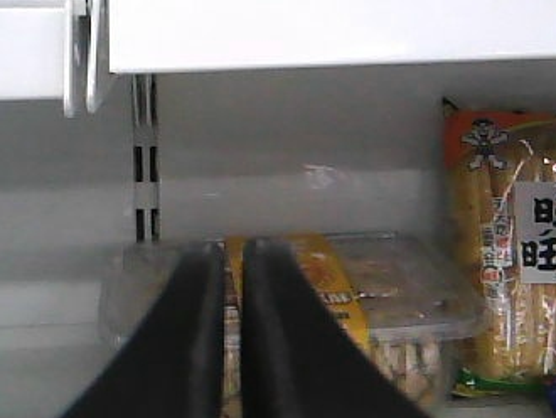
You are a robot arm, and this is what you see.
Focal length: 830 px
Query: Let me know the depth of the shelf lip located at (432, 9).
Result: 251 mm
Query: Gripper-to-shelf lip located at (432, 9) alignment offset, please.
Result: right: 63 mm; up: 6 mm
